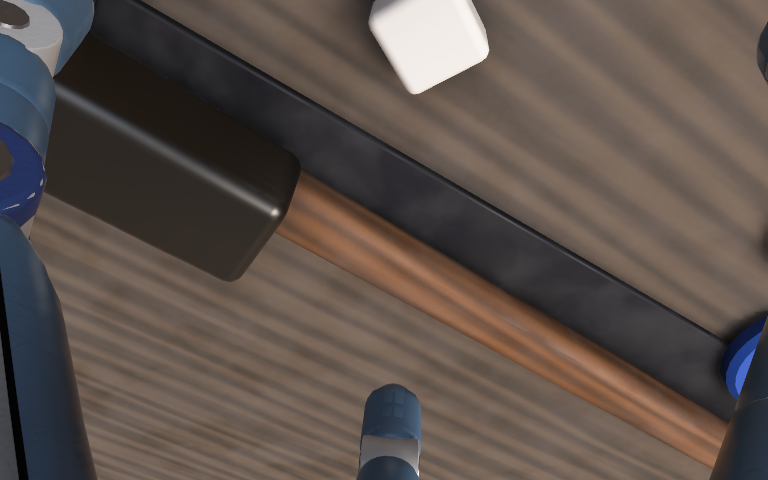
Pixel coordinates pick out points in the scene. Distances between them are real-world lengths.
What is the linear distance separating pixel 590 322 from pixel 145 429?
378 mm

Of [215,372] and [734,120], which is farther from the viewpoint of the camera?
[215,372]

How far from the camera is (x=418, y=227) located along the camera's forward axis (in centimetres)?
32.7

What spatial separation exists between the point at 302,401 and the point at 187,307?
0.12 m

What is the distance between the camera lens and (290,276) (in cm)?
36.7

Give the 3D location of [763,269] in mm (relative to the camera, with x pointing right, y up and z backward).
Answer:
(222, -17, -336)

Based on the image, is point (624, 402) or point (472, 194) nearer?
point (472, 194)

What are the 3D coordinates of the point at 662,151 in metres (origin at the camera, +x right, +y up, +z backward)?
(0.142, 0.045, -0.292)

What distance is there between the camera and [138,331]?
41.3cm

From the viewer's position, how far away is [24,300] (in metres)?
0.06

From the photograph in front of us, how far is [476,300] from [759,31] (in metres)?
0.18

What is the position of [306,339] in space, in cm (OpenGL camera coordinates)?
(-5.5, -7.0, -40.5)

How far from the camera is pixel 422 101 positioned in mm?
284

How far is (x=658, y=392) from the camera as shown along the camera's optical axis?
37.5cm

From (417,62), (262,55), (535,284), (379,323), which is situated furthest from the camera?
(379,323)

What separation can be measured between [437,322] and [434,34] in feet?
0.67

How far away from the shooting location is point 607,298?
35.1cm

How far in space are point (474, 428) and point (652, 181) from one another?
249 millimetres

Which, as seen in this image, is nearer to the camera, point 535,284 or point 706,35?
point 706,35

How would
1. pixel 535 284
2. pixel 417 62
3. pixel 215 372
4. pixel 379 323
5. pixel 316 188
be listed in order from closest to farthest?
pixel 417 62
pixel 316 188
pixel 535 284
pixel 379 323
pixel 215 372

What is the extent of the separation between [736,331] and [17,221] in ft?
1.34

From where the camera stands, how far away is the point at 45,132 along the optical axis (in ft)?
0.28

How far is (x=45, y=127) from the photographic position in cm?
8.5
